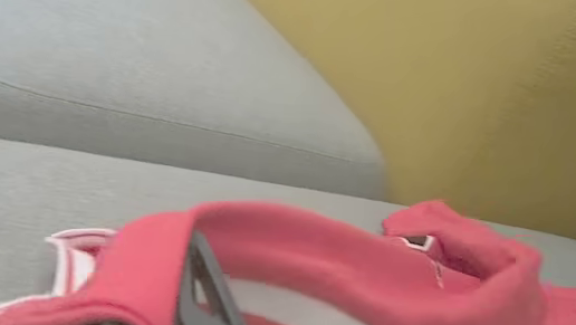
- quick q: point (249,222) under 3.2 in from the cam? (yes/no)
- no
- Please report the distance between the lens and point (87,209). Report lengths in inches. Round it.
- 12 in
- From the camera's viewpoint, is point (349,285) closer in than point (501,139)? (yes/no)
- yes
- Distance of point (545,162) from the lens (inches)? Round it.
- 28 in
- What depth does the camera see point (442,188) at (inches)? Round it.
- 29 in
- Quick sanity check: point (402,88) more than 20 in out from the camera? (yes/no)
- yes
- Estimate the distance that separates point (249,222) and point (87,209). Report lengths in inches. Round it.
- 7 in
